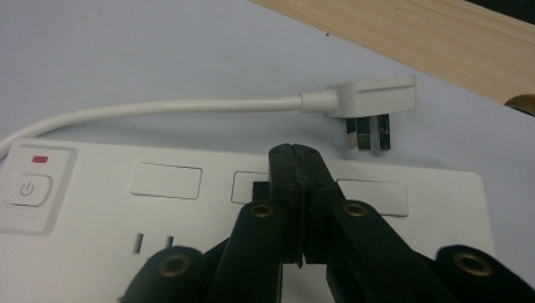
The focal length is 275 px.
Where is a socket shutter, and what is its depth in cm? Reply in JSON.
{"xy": [165, 182], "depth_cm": 12.0}
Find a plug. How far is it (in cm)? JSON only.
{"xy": [365, 105], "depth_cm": 12.1}
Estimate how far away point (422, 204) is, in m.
0.115
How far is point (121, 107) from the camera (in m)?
0.141
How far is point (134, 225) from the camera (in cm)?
11.4
